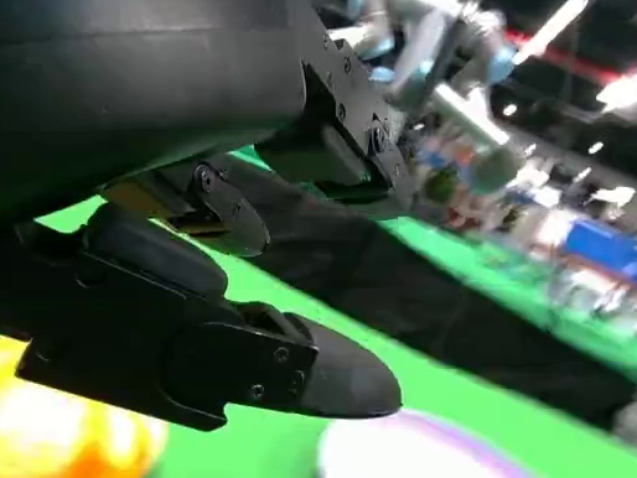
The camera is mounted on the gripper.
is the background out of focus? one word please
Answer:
yes
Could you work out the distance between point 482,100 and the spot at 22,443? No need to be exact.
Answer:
171 centimeters
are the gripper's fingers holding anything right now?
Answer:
no, they're empty
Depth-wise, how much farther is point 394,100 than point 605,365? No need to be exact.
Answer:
64 centimeters
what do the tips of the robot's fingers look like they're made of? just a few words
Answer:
dark plastic or rubber
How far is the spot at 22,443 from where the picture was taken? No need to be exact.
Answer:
19 centimeters
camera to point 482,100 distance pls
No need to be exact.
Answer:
166 centimeters
